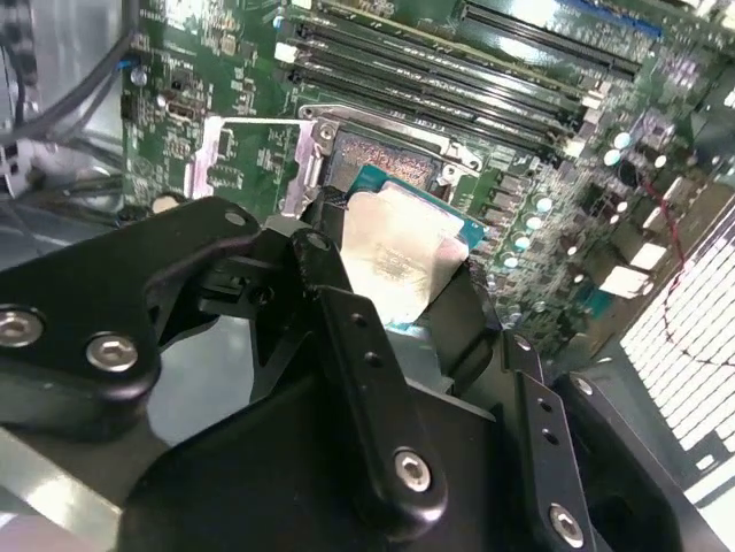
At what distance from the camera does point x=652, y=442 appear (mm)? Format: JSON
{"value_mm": 223}
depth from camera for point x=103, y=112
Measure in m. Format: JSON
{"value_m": 0.26}
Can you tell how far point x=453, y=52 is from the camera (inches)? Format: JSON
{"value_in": 9}
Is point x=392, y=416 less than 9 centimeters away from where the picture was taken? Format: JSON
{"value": true}
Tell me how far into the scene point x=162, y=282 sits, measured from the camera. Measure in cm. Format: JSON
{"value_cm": 8}
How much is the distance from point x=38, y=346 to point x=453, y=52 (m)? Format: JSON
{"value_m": 0.21}
